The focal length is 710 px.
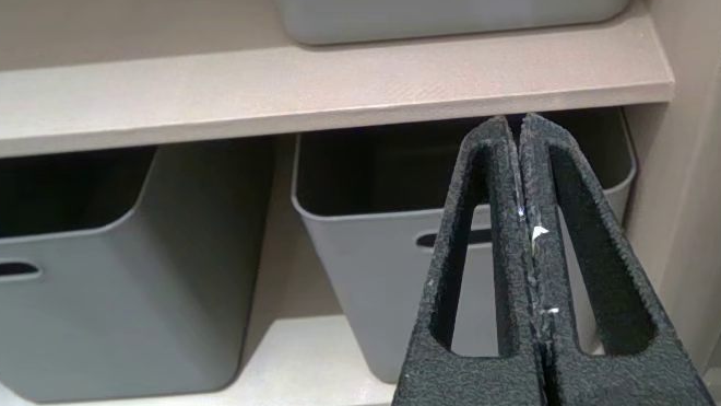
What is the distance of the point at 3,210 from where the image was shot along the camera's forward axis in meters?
0.804

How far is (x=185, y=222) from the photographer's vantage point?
645 mm

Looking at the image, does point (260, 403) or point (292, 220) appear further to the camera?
point (292, 220)

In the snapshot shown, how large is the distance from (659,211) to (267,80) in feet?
0.921

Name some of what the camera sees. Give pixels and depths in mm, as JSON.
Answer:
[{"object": "grey tubs", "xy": [18, 280], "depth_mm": 607}]

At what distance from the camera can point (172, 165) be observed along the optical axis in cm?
61.3

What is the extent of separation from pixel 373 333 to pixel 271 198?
1.027 feet

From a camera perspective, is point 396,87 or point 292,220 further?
point 292,220

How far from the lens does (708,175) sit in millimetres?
397

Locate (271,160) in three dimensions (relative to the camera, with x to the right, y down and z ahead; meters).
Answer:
(-0.111, -0.056, 0.935)

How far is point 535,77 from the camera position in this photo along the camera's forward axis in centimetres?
42.7

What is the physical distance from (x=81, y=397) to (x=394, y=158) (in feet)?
1.359

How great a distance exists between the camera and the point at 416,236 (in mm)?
538

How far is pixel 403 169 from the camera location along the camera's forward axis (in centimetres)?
78.8

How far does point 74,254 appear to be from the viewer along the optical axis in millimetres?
578

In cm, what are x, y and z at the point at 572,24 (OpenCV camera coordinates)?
(14.0, -11.8, 44.7)

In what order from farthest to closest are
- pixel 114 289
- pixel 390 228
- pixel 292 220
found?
pixel 292 220 → pixel 114 289 → pixel 390 228

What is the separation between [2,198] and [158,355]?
0.252 meters
